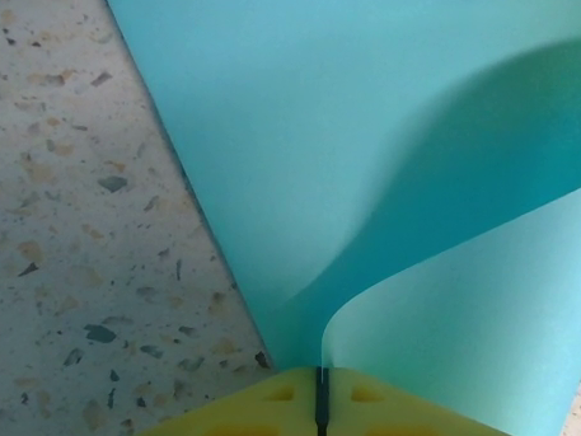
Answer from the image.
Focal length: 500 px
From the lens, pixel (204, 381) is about 93mm away.
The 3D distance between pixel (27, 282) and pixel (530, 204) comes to 96mm.
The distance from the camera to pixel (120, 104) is 86mm.
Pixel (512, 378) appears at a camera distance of 100mm.
